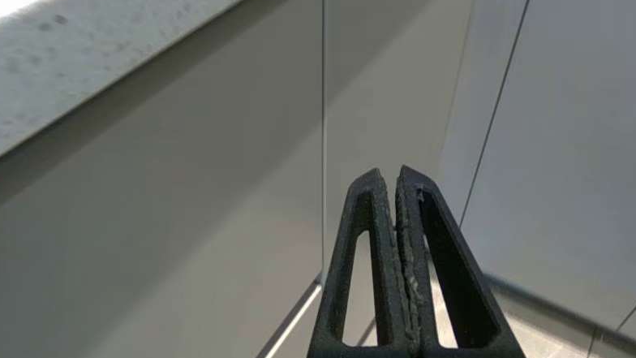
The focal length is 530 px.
Tell me how far into the scene the surface at (x=74, y=217) sits, measured from the camera. (in m) Digits only.
Answer:
0.236
Taking 0.1 metres as the threshold, is the surface at (x=191, y=116) beyond it from the camera?
Answer:
Yep.
What's the spatial distance between the surface at (x=539, y=29) and the surface at (x=326, y=33), in m? Digits only.
Answer:
0.391
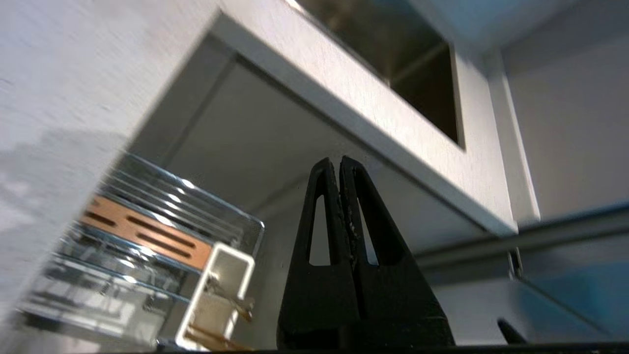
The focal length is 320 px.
Tell me how far into the scene the surface at (x=55, y=49) sits, measured from the camera. (in m) Digits only.
Answer:
0.266
Taking 0.11 metres as the threshold, is the surface at (x=19, y=187) beyond it from the camera?
Answer:
Yep.
What's the spatial distance between the surface at (x=19, y=187) and the surface at (x=56, y=113), in m? Digits only.
Answer:
0.064
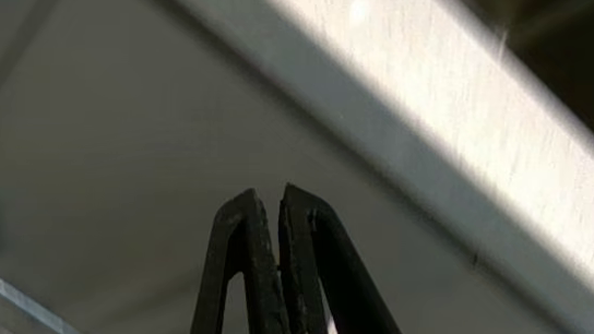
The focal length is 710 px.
Tell me how far into the scene the surface at (x=590, y=329) sits, measured from the camera. (in m) Digits only.
Answer:
0.486
Taking 0.66 metres as the threshold, is the surface at (x=375, y=240) beyond it from the camera?
Answer:
Nope.
What's the spatial distance between the surface at (x=590, y=329) and the surface at (x=208, y=26), in m? Digits only.
Answer:
0.323
